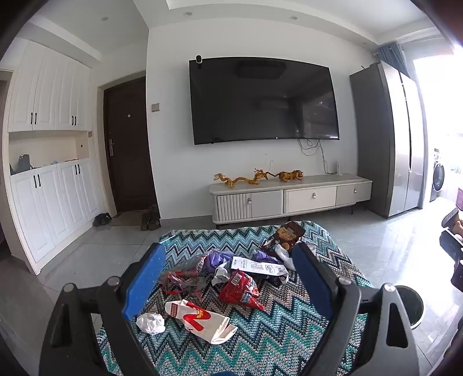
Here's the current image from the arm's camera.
Would a person carrying the printed paper slip over to the crumpled white tissue have to move it toward the right or the left side of the photo?
=> left
Could you check if the zigzag cloth at (260, 341) is to the left or right of the crumpled white tissue in this image?
=> right
If the gripper picked up the zigzag cloth at (260, 341), would it bring it closer to the camera or farther from the camera to place it at the brown snack bag at (286, 234)?
=> farther
Determine if the crumpled white tissue sits right or left of the TV cabinet at (289, 197) in the picture.
=> left
